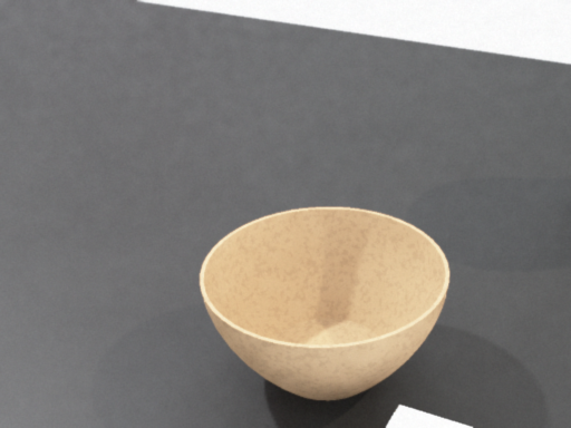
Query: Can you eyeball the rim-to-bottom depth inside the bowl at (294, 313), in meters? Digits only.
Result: 0.036
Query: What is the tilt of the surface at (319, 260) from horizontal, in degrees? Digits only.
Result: 62
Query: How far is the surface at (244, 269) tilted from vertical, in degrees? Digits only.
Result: 23
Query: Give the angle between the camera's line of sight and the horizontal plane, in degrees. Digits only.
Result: 30
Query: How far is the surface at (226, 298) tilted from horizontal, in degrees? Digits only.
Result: 64
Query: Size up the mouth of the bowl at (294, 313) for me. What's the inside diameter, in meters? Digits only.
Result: 0.079
